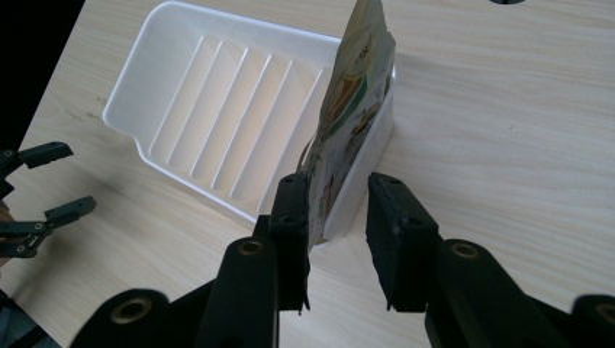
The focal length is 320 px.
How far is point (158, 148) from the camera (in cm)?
28.9
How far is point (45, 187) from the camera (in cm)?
43.4
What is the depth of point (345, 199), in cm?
21.4
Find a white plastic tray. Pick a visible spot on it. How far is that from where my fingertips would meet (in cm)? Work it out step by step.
Where the fingertips would meet: pixel (331, 192), depth ≈ 11.2 cm
White plastic tray: pixel (216, 97), depth ≈ 28.5 cm
Ahead = object depth - fingertip depth = 28.5 - 11.2 = 17.3 cm
Right of the fingertips ≈ -9.0 cm
Down from the fingertips ≈ -7.5 cm
Total distance = sqrt(ahead^2 + right^2 + down^2) = sqrt(17.3^2 + (-9.0)^2 + (-7.5)^2) = 20.9 cm
